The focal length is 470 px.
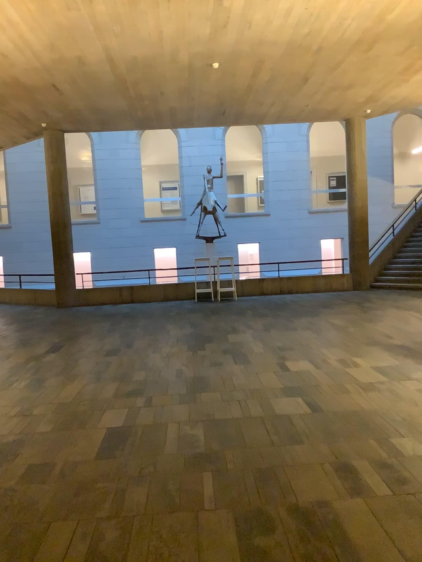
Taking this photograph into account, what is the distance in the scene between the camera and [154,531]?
8.27 ft

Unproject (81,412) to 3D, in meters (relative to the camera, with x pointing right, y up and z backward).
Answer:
(-1.19, -1.27, -4.31)

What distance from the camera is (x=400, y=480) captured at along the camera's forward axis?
291 cm

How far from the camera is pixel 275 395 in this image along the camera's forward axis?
180 inches

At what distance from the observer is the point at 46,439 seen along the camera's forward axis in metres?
3.77

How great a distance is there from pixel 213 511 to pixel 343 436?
134 centimetres

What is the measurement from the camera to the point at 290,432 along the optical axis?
12.1 feet

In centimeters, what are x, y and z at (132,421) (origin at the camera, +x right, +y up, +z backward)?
(-68, -127, -405)

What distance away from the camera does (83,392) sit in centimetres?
488

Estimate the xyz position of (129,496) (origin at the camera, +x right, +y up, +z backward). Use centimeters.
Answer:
(-49, -136, -287)

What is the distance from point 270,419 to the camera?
3.97m

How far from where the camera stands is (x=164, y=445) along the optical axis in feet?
11.6

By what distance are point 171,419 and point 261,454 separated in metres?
1.02

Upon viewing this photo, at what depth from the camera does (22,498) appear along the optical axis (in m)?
2.88
